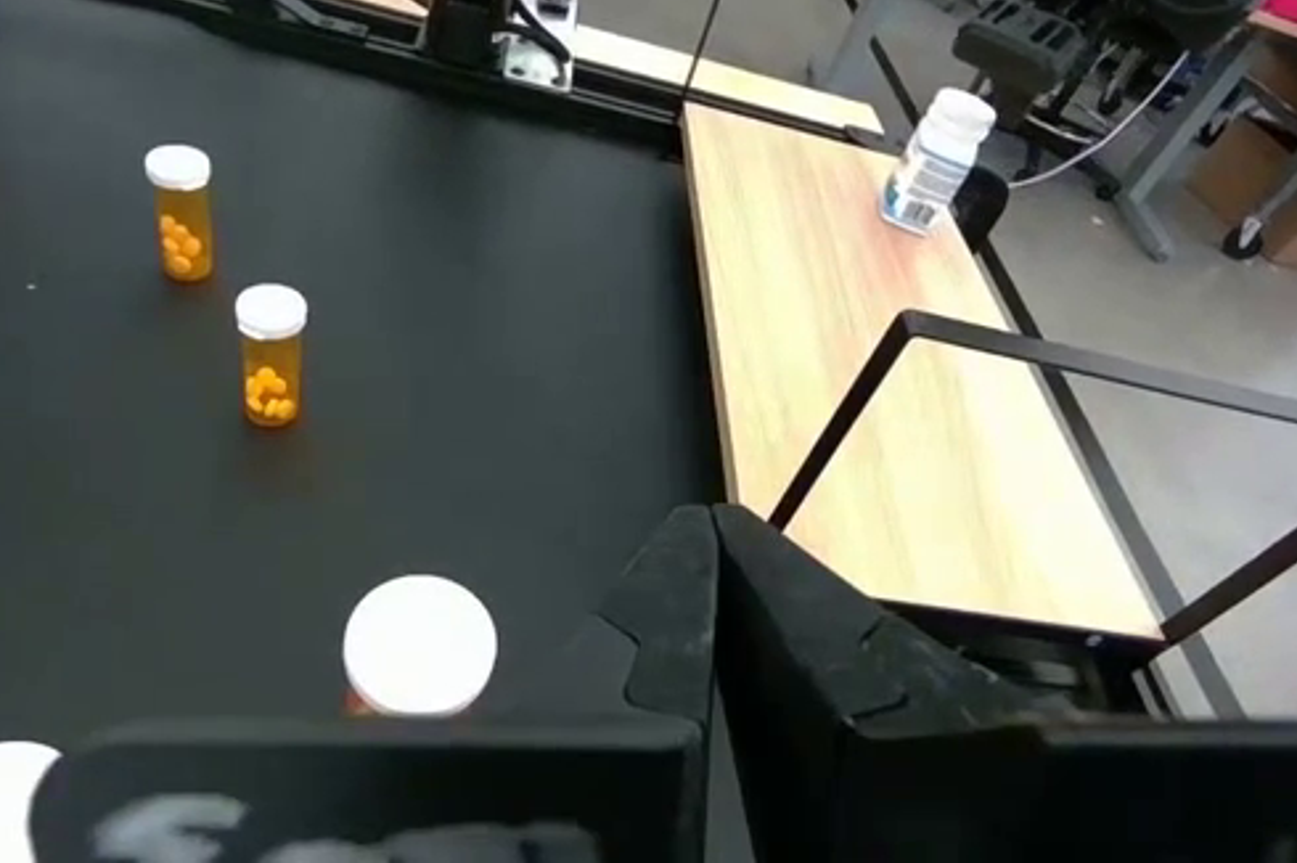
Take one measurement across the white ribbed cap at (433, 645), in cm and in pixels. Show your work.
Actual size ≈ 4.5 cm
Endpoints: (342, 645), (496, 645)
Size in pixels = 496 − 342 = 154 px
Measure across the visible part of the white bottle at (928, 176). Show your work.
Actual size ≈ 8.9 cm
Endpoints: (902, 225), (973, 95)
Size in pixels = √((973 − 902)² + (225 − 95)²) = 148 px
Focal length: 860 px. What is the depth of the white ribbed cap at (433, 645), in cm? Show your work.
Depth = focal length × actual size / size in pixels = 860 × 4.5 / 154 = 25.1 cm
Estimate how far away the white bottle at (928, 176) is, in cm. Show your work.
Depth = focal length × actual size / size in pixels = 860 × 8.9 / 148 = 51.7 cm
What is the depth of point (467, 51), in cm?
60.5
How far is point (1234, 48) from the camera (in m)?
2.73
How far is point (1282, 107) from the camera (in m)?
2.98
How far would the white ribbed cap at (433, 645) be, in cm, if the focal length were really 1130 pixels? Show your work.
Depth = focal length × actual size / size in pixels = 1130 × 4.5 / 154 = 33.0 cm
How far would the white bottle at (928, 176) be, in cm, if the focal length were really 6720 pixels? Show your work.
Depth = focal length × actual size / size in pixels = 6720 × 8.9 / 148 = 404.1 cm
